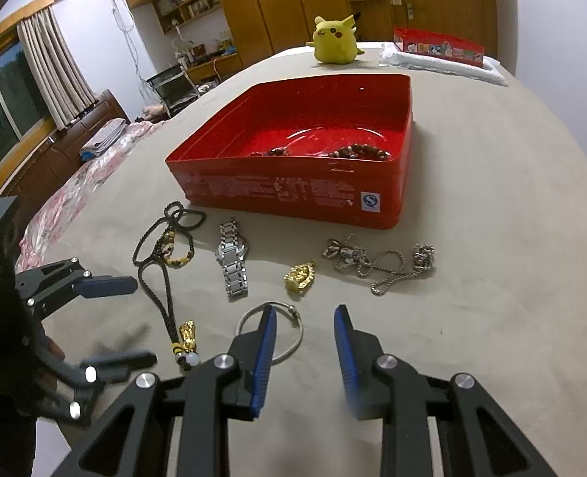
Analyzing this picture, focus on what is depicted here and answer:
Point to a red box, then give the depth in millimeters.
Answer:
(296, 193), 218 millimeters

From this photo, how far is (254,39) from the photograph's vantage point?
1828 mm

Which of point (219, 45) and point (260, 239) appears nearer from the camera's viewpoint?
point (260, 239)

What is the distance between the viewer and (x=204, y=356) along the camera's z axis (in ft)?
0.563

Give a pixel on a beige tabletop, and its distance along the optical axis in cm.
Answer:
(494, 184), 21.2 cm

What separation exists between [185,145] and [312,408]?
0.303 meters

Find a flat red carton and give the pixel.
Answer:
(438, 51)

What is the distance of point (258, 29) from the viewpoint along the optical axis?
5.682 ft

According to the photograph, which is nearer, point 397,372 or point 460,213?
point 397,372

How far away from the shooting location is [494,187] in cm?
20.9

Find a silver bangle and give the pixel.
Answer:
(293,324)

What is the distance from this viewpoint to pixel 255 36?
1798 millimetres

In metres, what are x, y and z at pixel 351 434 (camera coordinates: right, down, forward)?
(0.032, 0.114, 0.117)

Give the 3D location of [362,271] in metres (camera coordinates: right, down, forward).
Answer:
(0.051, 0.025, 0.189)

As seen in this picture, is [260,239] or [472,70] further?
[472,70]

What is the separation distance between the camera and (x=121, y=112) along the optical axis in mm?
2046

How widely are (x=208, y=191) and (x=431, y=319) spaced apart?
0.242 metres

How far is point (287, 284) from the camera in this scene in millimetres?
194

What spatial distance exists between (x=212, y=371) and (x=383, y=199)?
164 mm

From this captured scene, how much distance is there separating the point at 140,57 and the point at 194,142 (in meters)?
3.194

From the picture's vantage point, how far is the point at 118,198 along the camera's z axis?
397 millimetres
